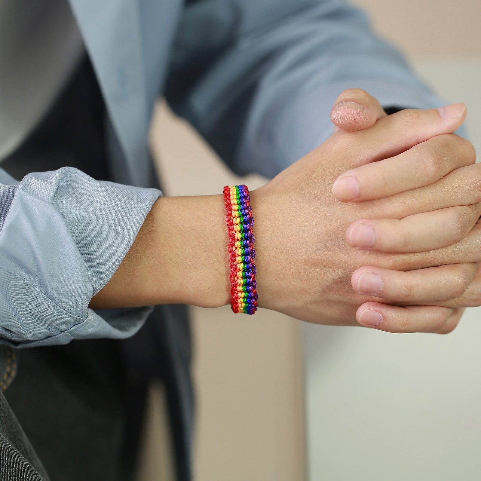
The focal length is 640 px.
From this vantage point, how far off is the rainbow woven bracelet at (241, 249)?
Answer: Roughly 296 millimetres.
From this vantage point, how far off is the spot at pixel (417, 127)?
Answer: Roughly 312 millimetres.
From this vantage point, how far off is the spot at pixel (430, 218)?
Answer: Roughly 291 millimetres.
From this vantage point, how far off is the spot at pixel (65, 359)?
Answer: Roughly 394 millimetres.
